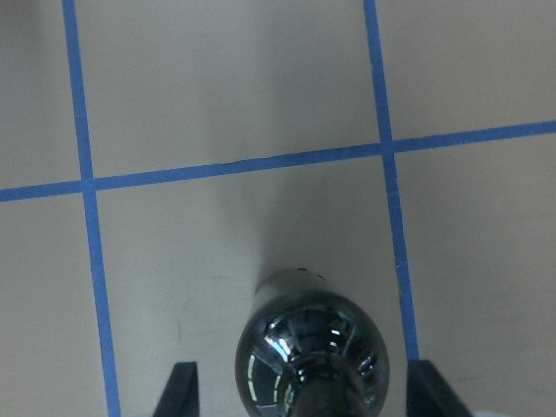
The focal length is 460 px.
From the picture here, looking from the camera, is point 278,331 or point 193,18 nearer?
point 278,331

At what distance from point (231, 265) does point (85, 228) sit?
12.0 cm

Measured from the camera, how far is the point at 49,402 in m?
0.36

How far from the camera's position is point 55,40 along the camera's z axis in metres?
0.36

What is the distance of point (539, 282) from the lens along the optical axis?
369 millimetres

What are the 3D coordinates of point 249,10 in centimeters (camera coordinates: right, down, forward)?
(-2.3, -15.9, 36.8)

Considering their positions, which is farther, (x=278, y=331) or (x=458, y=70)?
(x=458, y=70)

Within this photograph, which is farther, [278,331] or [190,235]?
[190,235]

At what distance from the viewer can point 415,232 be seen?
1.205ft

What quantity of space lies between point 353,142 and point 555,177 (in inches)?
6.49

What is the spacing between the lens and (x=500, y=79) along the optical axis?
1.219ft

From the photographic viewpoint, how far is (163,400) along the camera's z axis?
125 mm

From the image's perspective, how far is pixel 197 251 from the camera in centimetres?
36.3

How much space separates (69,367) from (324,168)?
258 mm

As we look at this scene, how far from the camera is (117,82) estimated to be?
1.195ft

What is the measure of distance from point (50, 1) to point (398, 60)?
283 millimetres

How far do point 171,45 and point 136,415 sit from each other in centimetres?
29.6

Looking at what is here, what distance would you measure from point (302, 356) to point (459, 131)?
0.836 ft

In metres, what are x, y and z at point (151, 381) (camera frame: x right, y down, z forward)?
(-0.101, 0.138, 0.360)

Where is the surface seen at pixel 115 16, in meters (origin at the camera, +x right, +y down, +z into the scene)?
(-0.131, -0.154, 0.365)

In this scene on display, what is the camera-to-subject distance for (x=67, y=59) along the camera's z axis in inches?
14.32
